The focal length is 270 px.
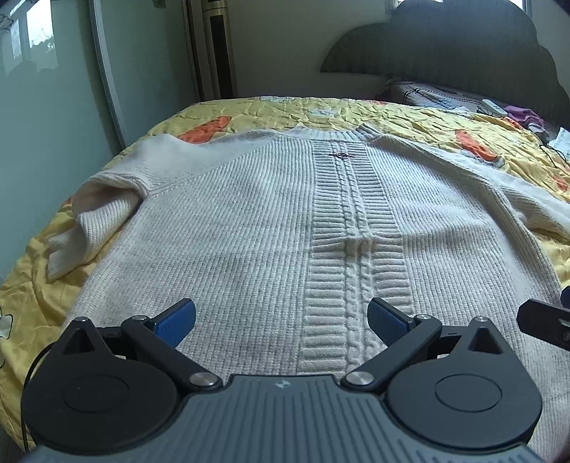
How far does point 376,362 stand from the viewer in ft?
0.217

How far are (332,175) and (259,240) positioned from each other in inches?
6.04

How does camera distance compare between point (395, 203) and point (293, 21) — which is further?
point (293, 21)

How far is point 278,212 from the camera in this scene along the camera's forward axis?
28.5cm

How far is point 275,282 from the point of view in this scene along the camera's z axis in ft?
0.703

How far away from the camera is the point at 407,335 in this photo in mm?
79

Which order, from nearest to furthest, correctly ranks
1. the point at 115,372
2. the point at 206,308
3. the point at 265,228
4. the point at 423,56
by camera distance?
the point at 115,372
the point at 206,308
the point at 265,228
the point at 423,56

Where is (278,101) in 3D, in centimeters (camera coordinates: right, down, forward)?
(-1.0, -39.0, 69.8)

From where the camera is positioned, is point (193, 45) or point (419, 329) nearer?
point (419, 329)

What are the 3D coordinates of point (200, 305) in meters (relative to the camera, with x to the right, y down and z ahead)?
(-0.065, 0.054, 0.200)

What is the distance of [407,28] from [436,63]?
0.876 ft

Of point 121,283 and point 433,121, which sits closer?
point 121,283

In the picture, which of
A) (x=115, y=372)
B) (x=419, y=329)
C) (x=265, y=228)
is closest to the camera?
(x=115, y=372)

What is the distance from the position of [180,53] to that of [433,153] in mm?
1415

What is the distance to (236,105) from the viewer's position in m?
0.689

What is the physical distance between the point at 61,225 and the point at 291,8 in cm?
149.2

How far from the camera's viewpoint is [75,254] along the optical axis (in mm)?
241

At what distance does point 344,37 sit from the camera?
113.4 centimetres

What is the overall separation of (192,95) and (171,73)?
0.856 feet

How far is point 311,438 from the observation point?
0.041 meters

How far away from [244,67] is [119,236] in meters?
1.411

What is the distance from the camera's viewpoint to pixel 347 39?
1139 mm

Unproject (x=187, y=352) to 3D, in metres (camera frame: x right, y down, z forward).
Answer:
(-0.067, 0.082, 0.169)
